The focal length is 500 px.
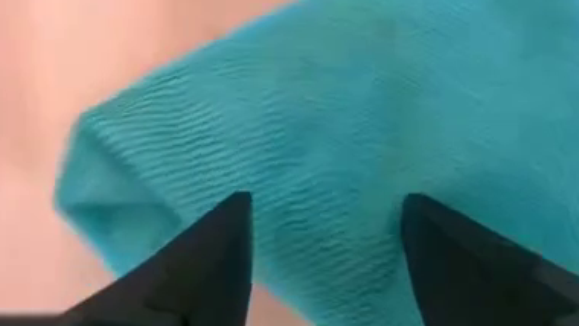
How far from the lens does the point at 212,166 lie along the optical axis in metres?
0.119

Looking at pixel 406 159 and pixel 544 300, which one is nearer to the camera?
pixel 544 300

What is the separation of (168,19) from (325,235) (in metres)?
0.073

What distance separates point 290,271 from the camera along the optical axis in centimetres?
12.0

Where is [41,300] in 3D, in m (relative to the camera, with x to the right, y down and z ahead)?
(-0.074, 0.041, 0.146)

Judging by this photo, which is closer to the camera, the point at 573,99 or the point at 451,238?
the point at 451,238

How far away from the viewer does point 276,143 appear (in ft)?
0.388

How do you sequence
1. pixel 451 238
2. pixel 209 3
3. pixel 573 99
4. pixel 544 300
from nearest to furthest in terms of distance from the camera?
pixel 544 300
pixel 451 238
pixel 573 99
pixel 209 3

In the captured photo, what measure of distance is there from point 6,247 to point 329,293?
100mm

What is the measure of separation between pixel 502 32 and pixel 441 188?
3.7 centimetres

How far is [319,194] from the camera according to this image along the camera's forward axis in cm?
11.8

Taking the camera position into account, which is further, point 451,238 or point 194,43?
point 194,43

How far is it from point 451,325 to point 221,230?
0.043 m

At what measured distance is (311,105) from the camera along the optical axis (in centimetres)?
11.7

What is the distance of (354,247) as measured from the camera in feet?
0.389

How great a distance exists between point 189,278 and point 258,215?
4.7 centimetres

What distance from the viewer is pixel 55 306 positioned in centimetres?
14.5

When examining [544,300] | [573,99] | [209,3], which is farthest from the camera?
[209,3]

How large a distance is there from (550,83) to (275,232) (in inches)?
2.77

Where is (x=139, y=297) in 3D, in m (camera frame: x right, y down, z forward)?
(-0.019, 0.017, 0.063)

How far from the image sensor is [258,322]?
0.133m

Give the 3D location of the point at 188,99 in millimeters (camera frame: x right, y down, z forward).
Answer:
(-25, -16, 120)

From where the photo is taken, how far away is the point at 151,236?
0.128m
